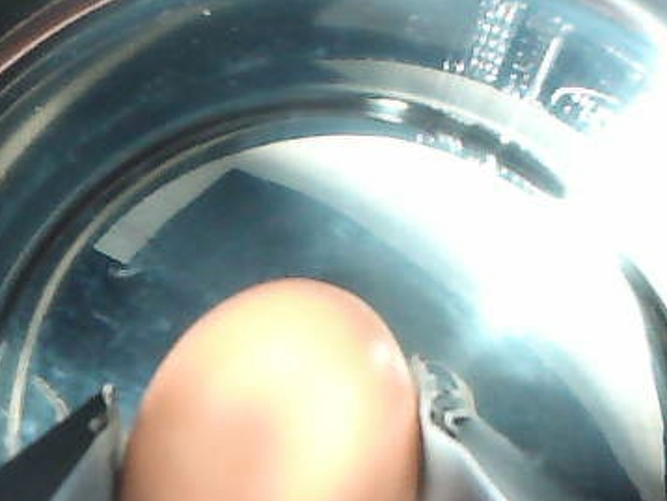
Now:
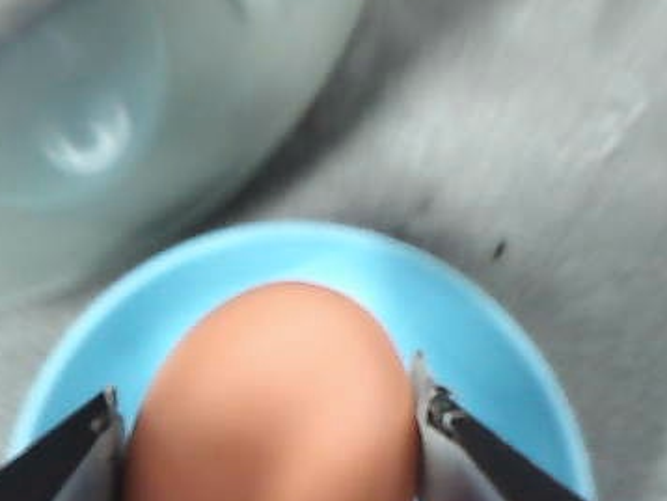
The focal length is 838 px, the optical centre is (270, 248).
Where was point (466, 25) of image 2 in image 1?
out of view
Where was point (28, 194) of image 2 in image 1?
out of view
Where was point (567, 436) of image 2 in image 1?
out of view
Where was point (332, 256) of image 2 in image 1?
out of view
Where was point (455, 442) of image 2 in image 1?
on the gripper
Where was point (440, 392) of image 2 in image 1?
on the gripper
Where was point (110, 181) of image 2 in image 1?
out of view
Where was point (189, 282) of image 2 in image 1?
out of view
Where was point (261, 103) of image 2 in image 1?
out of view
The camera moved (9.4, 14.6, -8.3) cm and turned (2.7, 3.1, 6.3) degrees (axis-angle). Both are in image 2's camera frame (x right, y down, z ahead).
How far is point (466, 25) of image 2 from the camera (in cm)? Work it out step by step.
Same point in image 1: out of view, so can't triangulate
Estimated depth ≈ 25.1 cm
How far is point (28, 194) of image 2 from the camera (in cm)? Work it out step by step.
Same point in image 1: out of view, so can't triangulate
Estimated depth ≈ 15.6 cm
